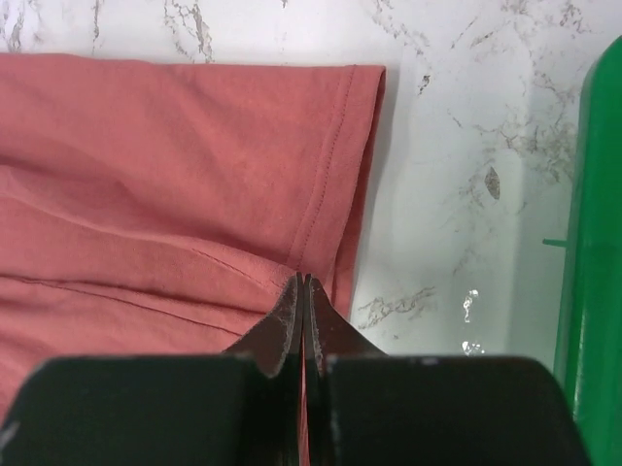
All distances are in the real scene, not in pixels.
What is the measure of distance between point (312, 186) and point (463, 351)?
10.3cm

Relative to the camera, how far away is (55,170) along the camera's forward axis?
0.237 m

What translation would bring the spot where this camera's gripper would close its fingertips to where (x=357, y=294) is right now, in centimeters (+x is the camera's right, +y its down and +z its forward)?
(2.5, 0.9, 3.6)

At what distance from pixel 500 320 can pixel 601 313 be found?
0.066m

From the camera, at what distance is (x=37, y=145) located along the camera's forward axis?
23.8 centimetres

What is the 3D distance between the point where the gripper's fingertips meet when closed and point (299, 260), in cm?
3.7

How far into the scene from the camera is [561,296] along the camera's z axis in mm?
157

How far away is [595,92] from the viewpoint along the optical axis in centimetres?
10.2

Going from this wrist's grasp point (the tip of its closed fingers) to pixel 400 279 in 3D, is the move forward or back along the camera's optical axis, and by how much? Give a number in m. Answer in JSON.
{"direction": "forward", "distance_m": 0.030}

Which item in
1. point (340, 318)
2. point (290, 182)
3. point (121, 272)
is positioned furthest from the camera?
point (121, 272)

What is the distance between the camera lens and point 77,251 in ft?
0.772

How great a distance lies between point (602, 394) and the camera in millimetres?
102

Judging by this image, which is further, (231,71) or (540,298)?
(231,71)

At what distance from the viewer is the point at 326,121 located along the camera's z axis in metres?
0.183

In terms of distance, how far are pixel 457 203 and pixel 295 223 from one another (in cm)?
7.6

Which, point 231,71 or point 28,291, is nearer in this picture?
point 231,71

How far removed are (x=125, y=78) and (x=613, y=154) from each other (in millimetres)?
233

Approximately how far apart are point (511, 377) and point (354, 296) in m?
0.154

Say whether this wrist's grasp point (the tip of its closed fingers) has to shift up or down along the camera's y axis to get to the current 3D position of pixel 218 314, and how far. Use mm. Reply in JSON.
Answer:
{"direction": "down", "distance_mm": 23}

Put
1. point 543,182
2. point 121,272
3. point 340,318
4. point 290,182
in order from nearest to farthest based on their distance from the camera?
point 340,318 < point 543,182 < point 290,182 < point 121,272

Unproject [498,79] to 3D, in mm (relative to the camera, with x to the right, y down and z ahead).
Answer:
(83, -68, 165)

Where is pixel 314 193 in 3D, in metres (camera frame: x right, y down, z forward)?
(0.003, -0.019, 0.183)

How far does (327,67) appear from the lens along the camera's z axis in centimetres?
18.5

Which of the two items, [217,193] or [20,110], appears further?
[20,110]

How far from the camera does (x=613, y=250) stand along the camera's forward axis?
0.100m

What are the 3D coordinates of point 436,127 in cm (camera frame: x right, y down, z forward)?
(5.8, -4.9, 17.3)

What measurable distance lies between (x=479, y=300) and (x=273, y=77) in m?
0.146
